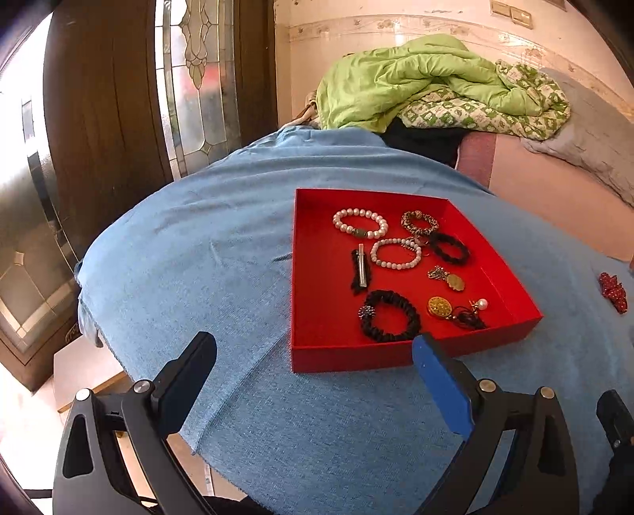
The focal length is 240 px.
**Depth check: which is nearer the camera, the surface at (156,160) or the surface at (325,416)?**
The surface at (325,416), I think.

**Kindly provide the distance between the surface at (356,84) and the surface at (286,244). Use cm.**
Just about 63.2 centimeters.

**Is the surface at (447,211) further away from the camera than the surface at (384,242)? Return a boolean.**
true

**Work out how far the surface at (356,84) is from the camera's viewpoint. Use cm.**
The camera is 58.9 centimeters from the surface at (356,84).

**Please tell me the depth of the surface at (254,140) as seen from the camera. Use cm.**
101.3 centimeters or so.

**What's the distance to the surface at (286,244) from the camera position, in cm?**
27.7 centimeters.

